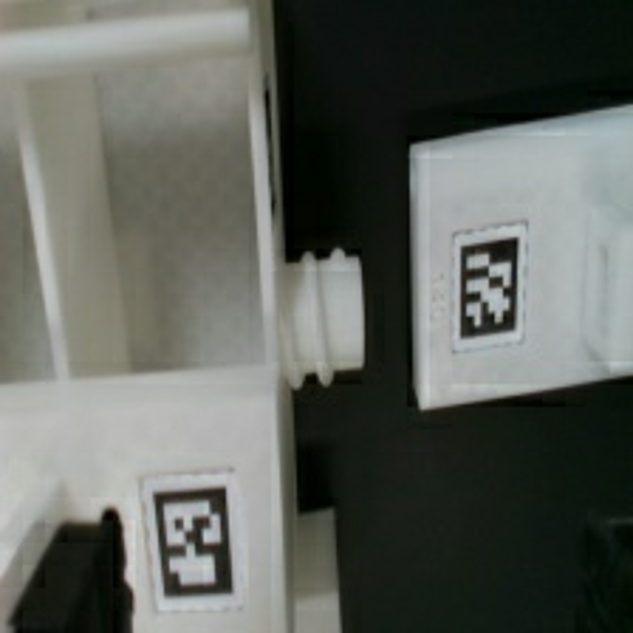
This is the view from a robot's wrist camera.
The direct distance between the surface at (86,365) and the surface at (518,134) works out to six inches.
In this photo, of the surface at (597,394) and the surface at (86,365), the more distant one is the surface at (597,394).
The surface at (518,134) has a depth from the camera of six inches.
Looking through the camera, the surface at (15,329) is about seven inches away.
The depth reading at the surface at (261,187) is five inches.
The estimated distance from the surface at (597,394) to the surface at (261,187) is six inches.
